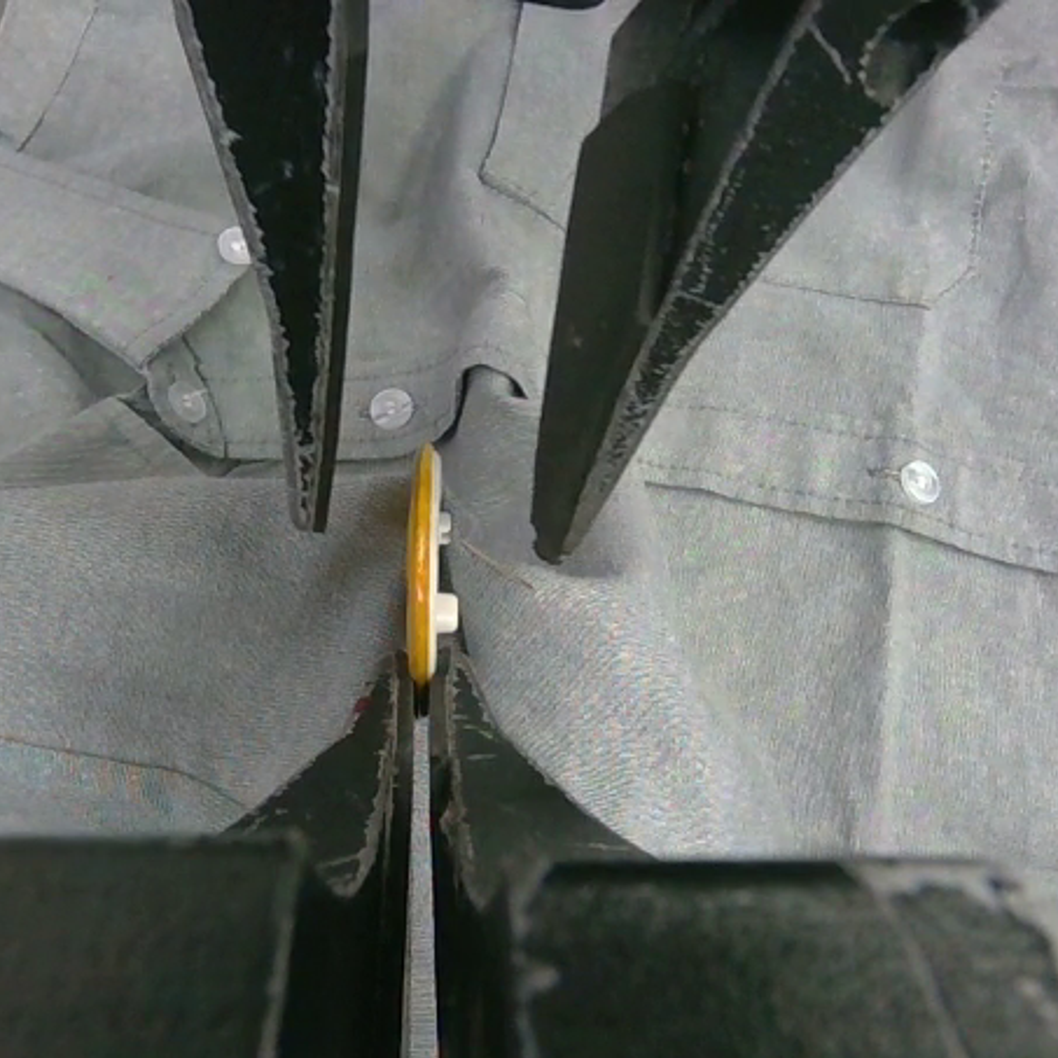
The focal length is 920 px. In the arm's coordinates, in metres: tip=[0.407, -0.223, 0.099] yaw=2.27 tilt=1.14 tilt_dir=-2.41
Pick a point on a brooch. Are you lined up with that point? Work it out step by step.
Brooch: pixel (423, 568)
Where the gripper would land, going straight down: (428, 678)
Gap right in the image ≈ 0.001 m
Gap up in the image ≈ 0.014 m
Image right, in the arm's axes = (cos(yaw), sin(yaw)) = (cos(2.27), sin(2.27)) = (-0.644, 0.765)
Image up, in the arm's axes = (-sin(yaw), cos(yaw)) = (-0.765, -0.644)
Move = gap right × image right + gap up × image up = 0.001 × (-0.644, 0.765) + 0.014 × (-0.765, -0.644) = (-0.011, -0.008) m
New position = tip + move = (0.407, -0.223) + (-0.011, -0.008) = (0.396, -0.231) m
Distance to move = √((-0.011)² + (-0.008)²) = 0.014 m
Lined up (within 0.02 m)? 0.014 < 0.02, so yes
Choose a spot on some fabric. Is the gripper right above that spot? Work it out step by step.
Fabric: pixel (29, 608)
Where the gripper would land, going straight down: (428, 678)
Gap right in the image ≈ -0.074 m
Gap up in the image ≈ 0.016 m
Image right, in the arm's axes = (cos(yaw), sin(yaw)) = (cos(2.27), sin(2.27)) = (-0.644, 0.765)
Image up, in the arm's axes = (-sin(yaw), cos(yaw)) = (-0.765, -0.644)
Move = gap right × image right + gap up × image up = -0.074 × (-0.644, 0.765) + 0.016 × (-0.765, -0.644) = (0.035, -0.067) m
New position = tip + move = (0.407, -0.223) + (0.035, -0.067) = (0.442, -0.290) m
Distance to move = √(0.035² + (-0.067)²) = 0.076 m
Lined up (within 0.02 m)? 0.076 ≥ 0.02, so no
